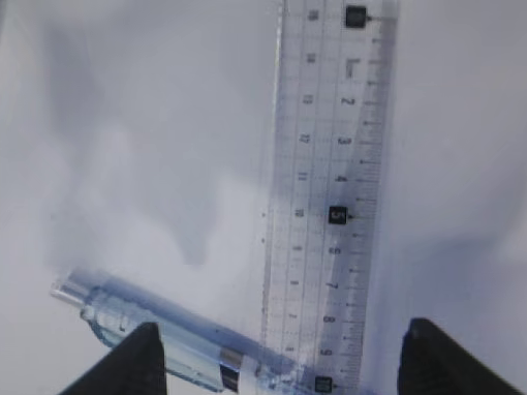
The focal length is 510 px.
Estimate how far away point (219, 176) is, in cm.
14.4
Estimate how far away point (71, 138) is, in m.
0.147
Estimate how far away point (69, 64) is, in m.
0.141
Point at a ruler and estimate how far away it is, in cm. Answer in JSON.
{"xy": [336, 46], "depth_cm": 13.0}
